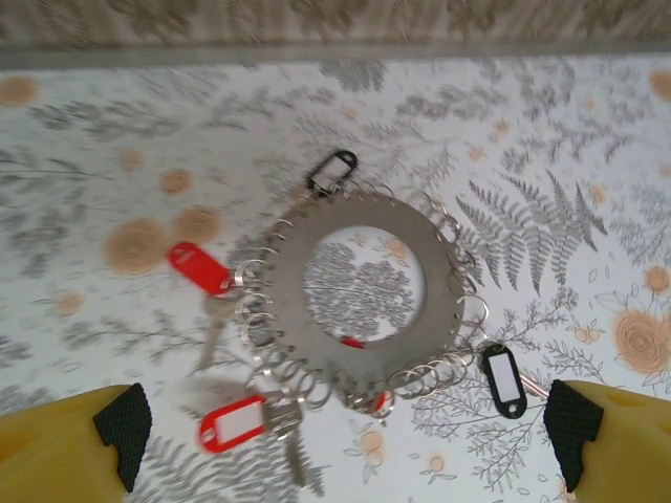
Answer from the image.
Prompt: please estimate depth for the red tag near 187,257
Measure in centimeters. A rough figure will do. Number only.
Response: 27

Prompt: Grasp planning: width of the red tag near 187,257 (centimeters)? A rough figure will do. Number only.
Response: 2

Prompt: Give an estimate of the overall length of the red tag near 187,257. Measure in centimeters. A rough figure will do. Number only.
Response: 5

